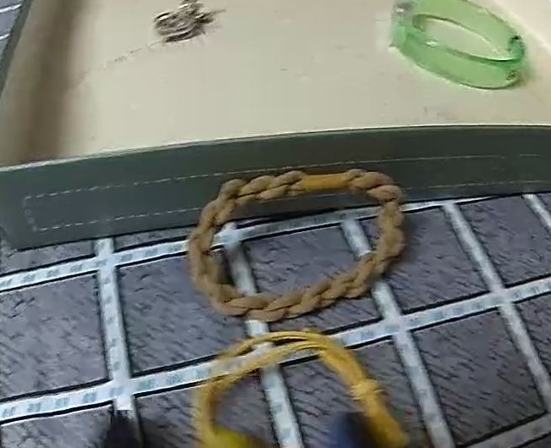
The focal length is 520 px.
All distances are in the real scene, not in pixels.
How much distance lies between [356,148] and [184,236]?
60 millimetres

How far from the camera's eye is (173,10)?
10.21 inches

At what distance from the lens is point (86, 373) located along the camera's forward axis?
0.131 meters

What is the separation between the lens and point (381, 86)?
22.1 cm

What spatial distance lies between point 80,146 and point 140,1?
127 millimetres

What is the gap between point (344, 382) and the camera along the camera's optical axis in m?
0.135

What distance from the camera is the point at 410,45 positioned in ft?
0.769

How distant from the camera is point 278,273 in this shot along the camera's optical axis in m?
0.156

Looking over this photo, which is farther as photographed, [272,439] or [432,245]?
[432,245]

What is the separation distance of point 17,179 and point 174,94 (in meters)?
0.090

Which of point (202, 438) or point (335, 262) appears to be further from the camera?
point (335, 262)

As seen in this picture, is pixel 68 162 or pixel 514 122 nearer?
pixel 68 162

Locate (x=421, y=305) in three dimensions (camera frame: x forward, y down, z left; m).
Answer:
(0.153, 0.024, -0.045)

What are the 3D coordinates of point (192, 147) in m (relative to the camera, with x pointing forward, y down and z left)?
(0.138, -0.021, 0.022)

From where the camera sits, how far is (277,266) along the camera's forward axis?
0.158m

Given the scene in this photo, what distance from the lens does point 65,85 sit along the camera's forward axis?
0.211 meters

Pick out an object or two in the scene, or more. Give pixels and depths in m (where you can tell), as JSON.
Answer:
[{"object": "grey tray", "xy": [314, 157], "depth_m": 0.151}, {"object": "brown braided bracelet", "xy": [297, 242]}, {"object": "green bangle", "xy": [458, 39]}]

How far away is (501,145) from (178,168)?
0.344 feet
